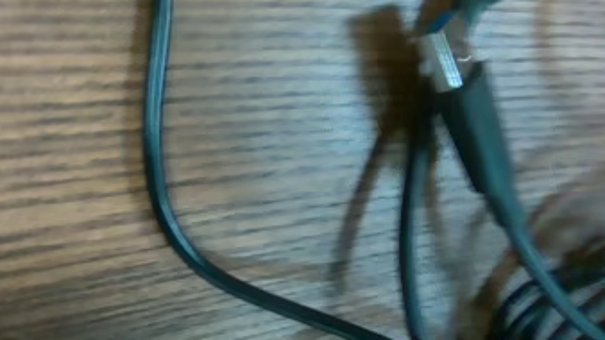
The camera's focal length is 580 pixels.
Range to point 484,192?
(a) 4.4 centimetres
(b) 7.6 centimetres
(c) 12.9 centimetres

c

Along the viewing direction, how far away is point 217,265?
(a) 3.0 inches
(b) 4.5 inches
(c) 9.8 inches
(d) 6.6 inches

b

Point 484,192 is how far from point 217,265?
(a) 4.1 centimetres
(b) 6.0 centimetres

b

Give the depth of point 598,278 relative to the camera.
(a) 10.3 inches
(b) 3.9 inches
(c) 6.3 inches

c

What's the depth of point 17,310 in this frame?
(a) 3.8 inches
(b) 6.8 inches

a

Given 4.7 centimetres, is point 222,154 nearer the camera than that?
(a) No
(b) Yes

a

